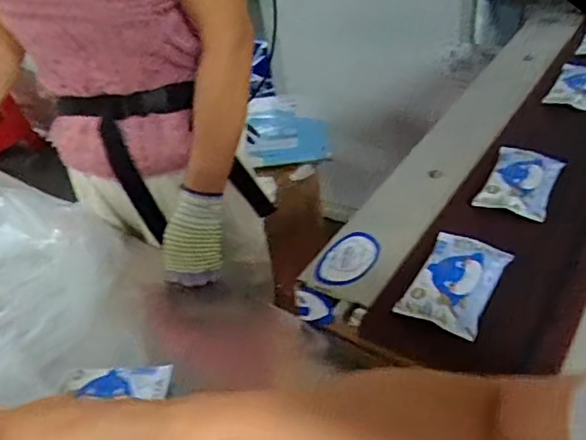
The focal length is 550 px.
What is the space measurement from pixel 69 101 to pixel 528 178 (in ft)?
2.121

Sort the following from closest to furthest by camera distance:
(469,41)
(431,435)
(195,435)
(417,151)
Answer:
(195,435) < (431,435) < (417,151) < (469,41)

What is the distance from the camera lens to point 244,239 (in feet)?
2.865

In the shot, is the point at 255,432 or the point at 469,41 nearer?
the point at 255,432

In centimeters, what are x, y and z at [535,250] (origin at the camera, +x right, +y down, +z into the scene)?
(30.7, 3.9, 69.2)

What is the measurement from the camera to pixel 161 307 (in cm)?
82.2

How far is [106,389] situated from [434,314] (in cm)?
39.5

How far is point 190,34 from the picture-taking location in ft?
2.333

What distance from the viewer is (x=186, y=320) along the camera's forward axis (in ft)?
2.767

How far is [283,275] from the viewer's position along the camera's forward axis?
1.436 m

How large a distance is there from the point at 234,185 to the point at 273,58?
4.590ft

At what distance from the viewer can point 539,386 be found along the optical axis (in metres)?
0.380

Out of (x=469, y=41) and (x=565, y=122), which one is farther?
(x=469, y=41)

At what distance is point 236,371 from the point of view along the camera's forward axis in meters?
0.893

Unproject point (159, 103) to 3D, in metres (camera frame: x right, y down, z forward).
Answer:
(-0.193, -0.168, 0.791)

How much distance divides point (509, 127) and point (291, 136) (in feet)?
2.142

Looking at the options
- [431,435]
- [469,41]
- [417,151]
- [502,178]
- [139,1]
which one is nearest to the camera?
[431,435]

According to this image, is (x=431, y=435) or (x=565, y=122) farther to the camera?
(x=565, y=122)

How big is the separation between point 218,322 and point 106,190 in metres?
0.273

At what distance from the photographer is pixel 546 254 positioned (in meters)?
0.692

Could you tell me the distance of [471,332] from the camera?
22.04 inches

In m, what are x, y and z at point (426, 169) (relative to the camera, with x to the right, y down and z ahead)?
(0.199, -0.075, 0.813)

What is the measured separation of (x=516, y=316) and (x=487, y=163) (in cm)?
23.3
